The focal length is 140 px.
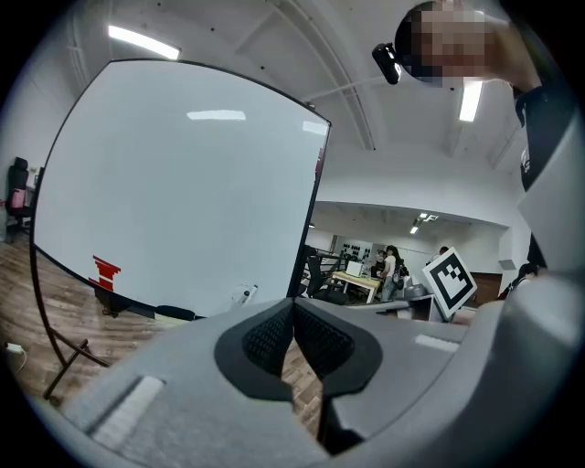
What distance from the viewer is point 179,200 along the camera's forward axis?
32.3 centimetres

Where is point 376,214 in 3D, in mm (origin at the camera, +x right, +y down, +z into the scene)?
(2598, -530, 3816)

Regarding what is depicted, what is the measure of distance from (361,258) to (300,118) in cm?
400.4

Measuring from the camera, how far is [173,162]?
30.3 cm

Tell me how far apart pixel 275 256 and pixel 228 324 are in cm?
39.8

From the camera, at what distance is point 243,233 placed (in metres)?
0.410

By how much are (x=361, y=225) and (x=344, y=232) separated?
1.893 feet

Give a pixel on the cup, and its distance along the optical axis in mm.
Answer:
(242, 295), 401 mm

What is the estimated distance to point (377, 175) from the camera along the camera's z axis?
92.24 inches

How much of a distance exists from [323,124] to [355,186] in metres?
2.462

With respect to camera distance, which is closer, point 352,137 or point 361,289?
point 352,137

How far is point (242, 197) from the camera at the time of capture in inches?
15.84

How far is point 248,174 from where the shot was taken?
1.325 feet

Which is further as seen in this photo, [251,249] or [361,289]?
[361,289]

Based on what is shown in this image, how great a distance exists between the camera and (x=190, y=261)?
0.344 metres

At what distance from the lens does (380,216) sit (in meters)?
3.760

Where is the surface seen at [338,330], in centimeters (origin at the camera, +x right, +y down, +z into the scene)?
(2.5, 5.2, 6.2)

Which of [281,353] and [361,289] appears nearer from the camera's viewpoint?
[281,353]
